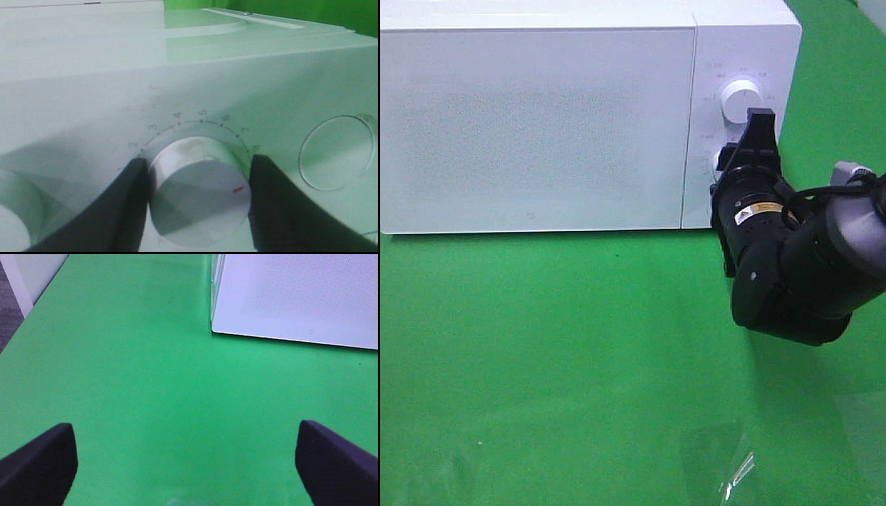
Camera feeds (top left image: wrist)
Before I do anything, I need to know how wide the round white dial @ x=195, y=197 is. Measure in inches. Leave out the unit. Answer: 1.3
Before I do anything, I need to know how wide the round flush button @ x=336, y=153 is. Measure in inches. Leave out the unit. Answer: 1.3
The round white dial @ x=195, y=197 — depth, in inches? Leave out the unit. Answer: 4.3
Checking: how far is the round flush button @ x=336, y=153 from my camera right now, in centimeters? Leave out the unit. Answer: 13.4
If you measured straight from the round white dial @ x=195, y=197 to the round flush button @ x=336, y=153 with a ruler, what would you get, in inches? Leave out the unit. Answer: 2.5
